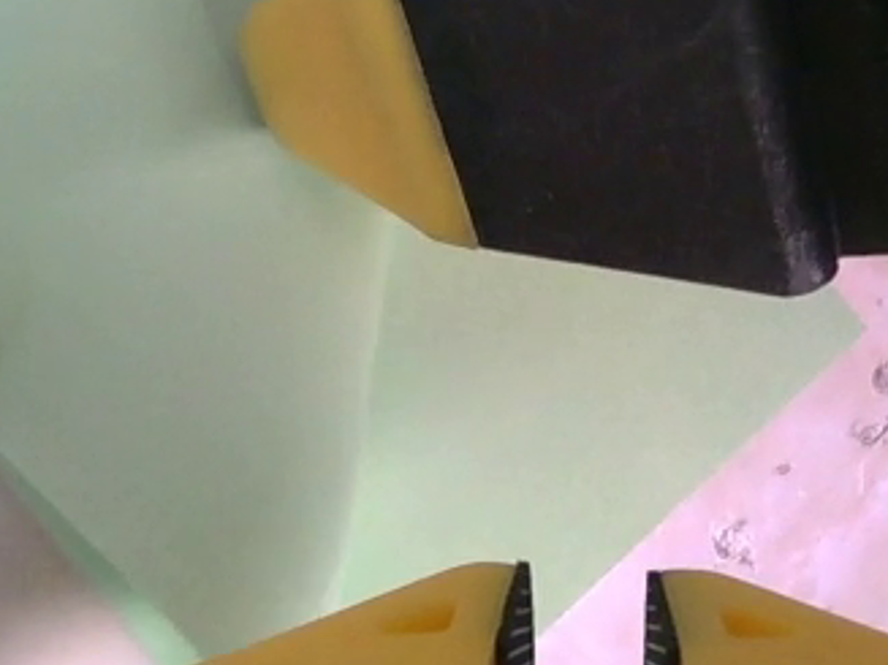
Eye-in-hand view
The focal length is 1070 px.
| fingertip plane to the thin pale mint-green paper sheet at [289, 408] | 41mm |
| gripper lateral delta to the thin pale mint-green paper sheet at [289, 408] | left 38mm |
